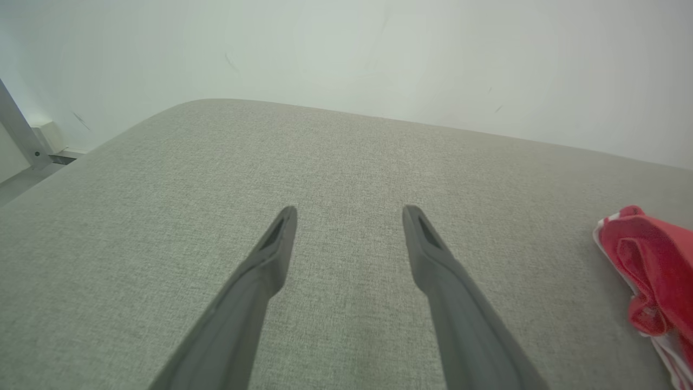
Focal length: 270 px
Input: Judging from the image, how far is pixel (87, 74) from pixel (623, 129) (mm)? Just the number.
Output: 1229
Input: Judging from the image, how far is pixel (427, 43) from pixel (500, 153) (mm)? Just the number.
Output: 293
Input: Judging from the image, how far is the bare worktop at (325, 151) from pixel (109, 264) (mm)? Just the number.
Output: 209
